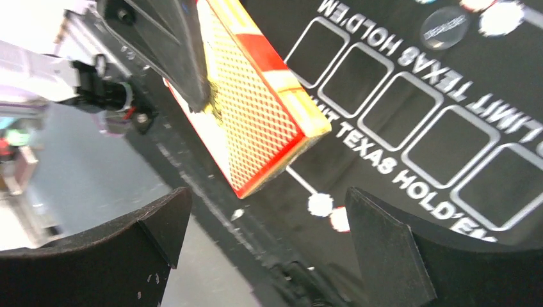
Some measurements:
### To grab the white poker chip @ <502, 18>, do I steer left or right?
right

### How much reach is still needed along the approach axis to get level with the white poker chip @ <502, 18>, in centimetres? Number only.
25.9

